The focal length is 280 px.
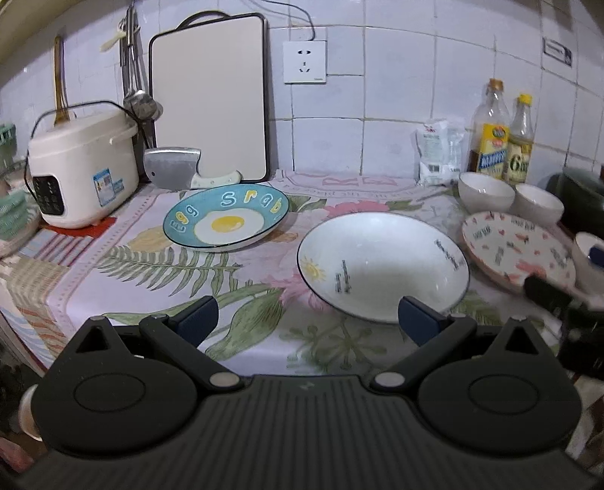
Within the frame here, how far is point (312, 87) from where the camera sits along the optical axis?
52.7cm

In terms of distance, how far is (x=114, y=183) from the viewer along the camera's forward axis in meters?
0.482

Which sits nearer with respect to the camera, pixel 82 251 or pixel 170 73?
pixel 82 251

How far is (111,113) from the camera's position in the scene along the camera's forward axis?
45.0 centimetres

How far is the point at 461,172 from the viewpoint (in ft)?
1.885

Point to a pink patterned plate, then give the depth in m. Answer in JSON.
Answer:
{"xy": [517, 251], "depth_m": 0.344}

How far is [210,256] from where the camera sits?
1.225 feet

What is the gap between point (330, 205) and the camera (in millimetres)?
487

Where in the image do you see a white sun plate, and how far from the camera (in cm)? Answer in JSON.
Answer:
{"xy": [381, 266], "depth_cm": 33.8}

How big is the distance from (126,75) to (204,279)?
0.545m

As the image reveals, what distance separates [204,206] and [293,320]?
0.289 m

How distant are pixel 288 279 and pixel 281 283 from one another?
1.0 centimetres

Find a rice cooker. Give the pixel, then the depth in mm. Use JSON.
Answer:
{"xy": [81, 173], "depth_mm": 394}

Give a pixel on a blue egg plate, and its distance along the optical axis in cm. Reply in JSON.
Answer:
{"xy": [227, 218], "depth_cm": 44.9}

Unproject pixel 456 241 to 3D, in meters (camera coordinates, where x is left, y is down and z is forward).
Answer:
(-0.235, 0.013, 0.386)

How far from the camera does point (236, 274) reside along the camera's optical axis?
341 millimetres

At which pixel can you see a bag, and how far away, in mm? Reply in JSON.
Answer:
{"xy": [440, 153], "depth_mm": 525}

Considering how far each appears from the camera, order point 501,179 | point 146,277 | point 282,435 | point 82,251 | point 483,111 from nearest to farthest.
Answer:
point 282,435 < point 146,277 < point 82,251 < point 483,111 < point 501,179

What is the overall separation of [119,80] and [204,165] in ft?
1.136

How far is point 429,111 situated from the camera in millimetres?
524

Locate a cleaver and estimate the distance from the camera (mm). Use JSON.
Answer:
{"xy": [177, 168], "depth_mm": 571}

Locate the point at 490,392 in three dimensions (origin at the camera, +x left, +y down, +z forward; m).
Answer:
(-0.044, 0.037, 0.047)
